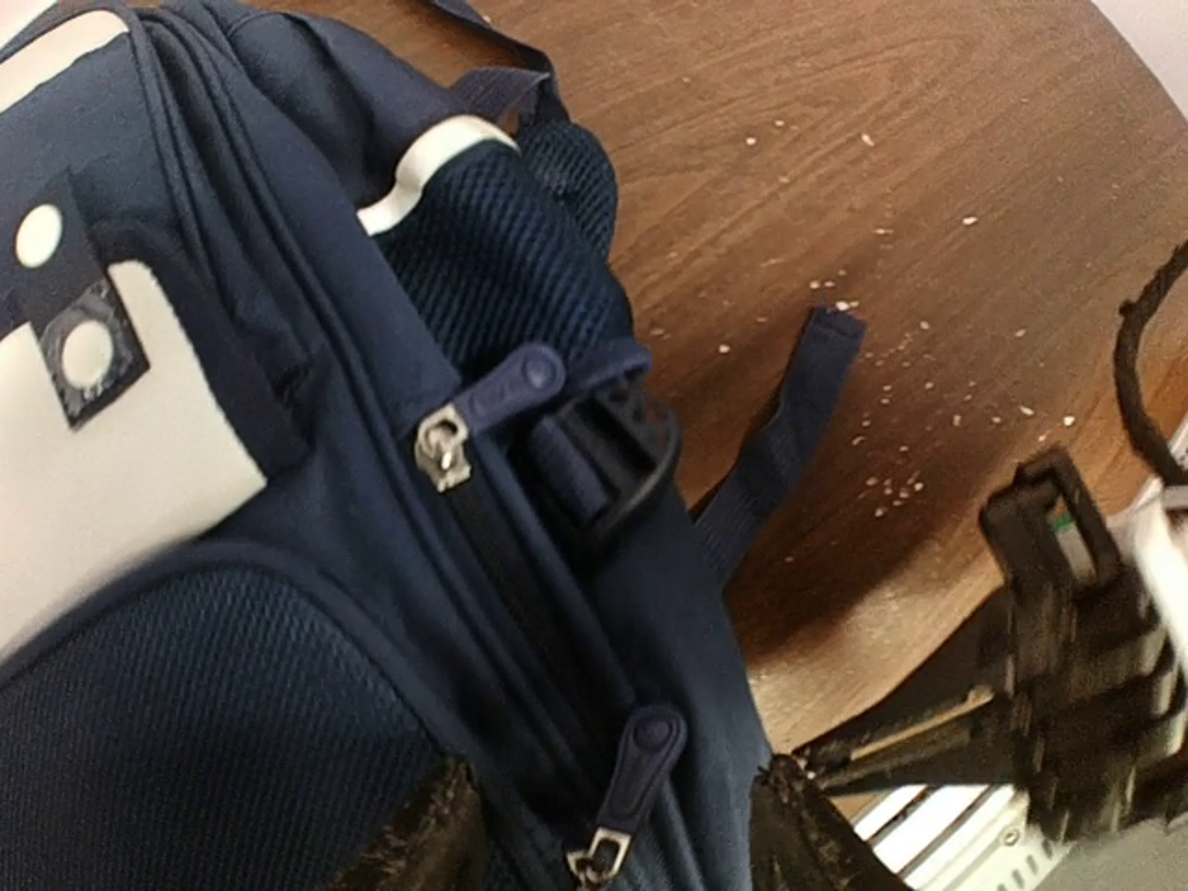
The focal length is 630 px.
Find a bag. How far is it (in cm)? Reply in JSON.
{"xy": [455, 524], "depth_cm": 12.9}
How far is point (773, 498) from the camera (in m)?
0.242
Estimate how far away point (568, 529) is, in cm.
13.6
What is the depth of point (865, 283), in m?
0.262
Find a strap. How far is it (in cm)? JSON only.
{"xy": [773, 459], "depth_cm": 24.4}
